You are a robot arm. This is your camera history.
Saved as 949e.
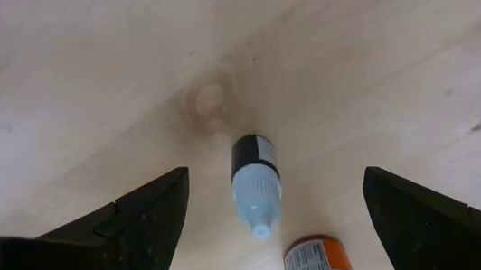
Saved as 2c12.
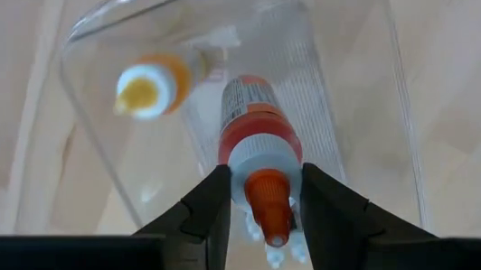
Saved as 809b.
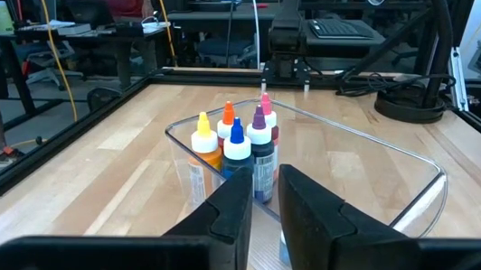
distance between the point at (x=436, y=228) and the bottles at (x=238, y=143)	23.7 centimeters
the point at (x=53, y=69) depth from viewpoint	326.4 centimeters
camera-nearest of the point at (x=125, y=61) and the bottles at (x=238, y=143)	The bottles at (x=238, y=143)
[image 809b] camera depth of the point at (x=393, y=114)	57.0 centimeters
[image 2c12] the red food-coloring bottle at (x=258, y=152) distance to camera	9.9 centimeters
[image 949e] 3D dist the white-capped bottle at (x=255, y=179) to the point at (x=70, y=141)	8.5 centimeters
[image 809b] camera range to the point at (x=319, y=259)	6.6 centimeters
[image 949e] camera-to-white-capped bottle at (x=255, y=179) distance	10.6 centimeters
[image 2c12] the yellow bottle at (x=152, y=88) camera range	15.1 centimeters
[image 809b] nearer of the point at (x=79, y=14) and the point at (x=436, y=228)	The point at (x=436, y=228)
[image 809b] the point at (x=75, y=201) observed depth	36.1 centimeters
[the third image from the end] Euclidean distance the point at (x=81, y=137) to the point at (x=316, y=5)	11.1 centimeters
